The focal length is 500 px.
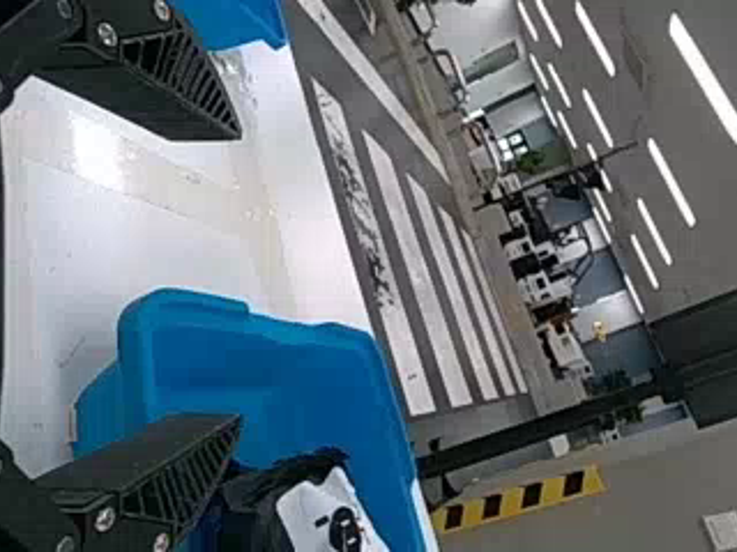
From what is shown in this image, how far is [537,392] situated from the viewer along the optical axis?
21.721ft

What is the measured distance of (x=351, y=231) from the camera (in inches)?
113.52

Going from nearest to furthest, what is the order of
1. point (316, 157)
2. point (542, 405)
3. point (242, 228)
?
point (242, 228)
point (316, 157)
point (542, 405)

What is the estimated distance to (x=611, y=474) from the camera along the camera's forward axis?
2009 mm

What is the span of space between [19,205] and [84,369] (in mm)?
92

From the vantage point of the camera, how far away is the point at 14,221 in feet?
0.891

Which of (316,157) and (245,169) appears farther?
(316,157)

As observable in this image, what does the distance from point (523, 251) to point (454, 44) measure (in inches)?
137.66

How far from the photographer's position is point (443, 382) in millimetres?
3289

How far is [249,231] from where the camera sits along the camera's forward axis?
46.6 cm

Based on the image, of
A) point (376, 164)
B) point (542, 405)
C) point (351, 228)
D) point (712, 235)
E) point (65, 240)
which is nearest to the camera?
point (65, 240)

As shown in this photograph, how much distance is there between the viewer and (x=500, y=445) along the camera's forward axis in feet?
5.029

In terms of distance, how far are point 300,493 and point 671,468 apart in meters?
2.178

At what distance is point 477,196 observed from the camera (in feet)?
24.515

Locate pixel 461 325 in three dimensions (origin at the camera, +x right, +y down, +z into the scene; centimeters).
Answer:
(83.2, 43.7, 437.1)

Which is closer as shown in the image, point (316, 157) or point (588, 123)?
point (316, 157)

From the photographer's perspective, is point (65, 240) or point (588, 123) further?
point (588, 123)

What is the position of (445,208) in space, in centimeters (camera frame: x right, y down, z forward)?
(94.6, -82.8, 601.3)

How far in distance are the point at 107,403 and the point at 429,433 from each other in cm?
269.3

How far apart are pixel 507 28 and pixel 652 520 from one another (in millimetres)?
6933

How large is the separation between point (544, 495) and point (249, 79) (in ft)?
6.995

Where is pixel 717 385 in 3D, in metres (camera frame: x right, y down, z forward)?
(1.008, 0.317, 1.339)

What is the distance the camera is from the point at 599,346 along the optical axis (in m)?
8.564
